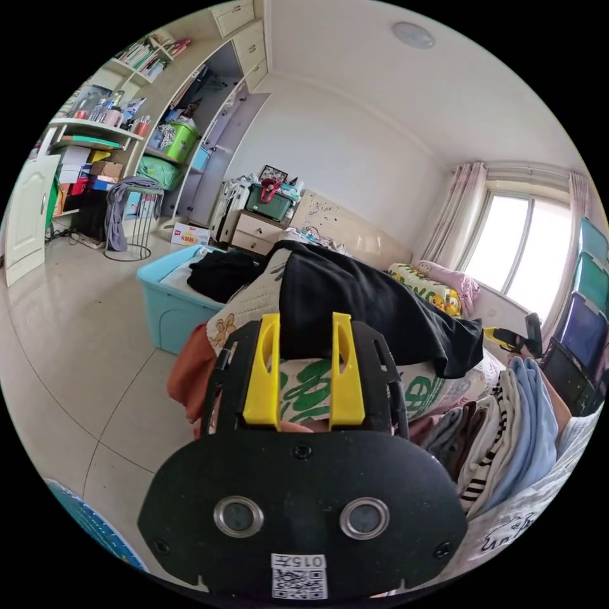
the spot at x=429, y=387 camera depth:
11.5 in.
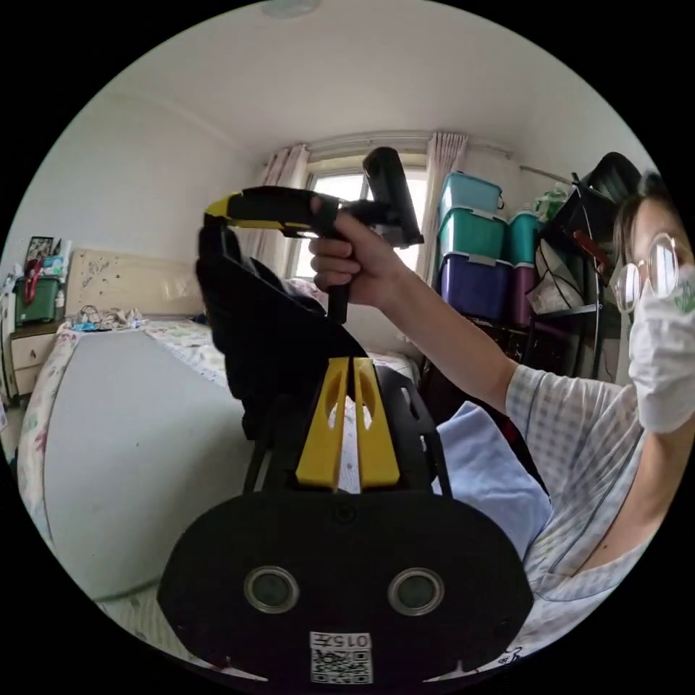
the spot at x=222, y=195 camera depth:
84.1 in.
